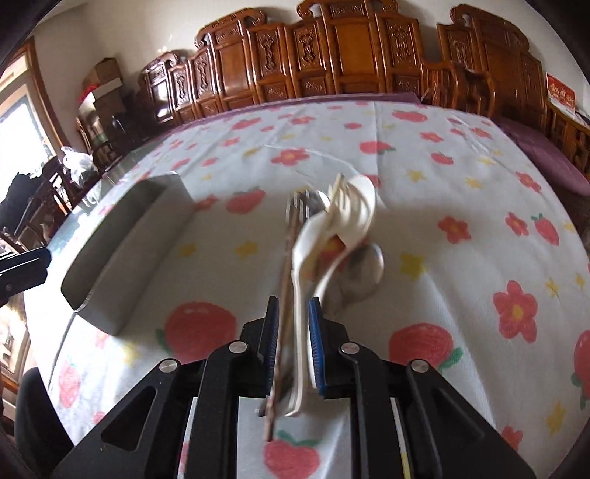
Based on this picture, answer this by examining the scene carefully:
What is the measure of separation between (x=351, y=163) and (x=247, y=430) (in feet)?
0.984

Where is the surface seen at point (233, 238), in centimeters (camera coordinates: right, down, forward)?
(-6.0, -1.0, 22.5)

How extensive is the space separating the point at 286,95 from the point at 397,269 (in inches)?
48.71

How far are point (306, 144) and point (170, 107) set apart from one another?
1.614 meters

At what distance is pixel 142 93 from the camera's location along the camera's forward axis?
1.240 metres

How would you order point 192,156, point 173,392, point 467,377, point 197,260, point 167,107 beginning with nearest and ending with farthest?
point 173,392 → point 467,377 → point 197,260 → point 192,156 → point 167,107

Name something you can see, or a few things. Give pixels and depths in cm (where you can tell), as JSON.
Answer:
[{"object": "metal spoon", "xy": [359, 274], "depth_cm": 15.5}, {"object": "dark chopstick", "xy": [282, 294]}, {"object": "metal fork", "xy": [302, 205], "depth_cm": 20.5}, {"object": "flowered tablecloth", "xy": [461, 191], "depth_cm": 20.3}, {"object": "white plastic spoon", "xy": [306, 258], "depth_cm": 15.4}]

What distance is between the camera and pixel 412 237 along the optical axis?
180mm

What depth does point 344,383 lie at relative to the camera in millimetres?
67

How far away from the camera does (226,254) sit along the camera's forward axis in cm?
21.2

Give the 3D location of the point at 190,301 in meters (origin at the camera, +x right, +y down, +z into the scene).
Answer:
(-0.092, 0.048, 0.184)

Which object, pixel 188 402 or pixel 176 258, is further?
pixel 176 258

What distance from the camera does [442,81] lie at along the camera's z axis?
1.581ft

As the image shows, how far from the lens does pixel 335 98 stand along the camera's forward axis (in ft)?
2.934

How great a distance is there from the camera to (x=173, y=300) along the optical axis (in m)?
0.189

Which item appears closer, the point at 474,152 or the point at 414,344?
the point at 414,344

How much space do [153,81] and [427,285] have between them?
2.058 m

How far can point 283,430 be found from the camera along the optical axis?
0.350ft
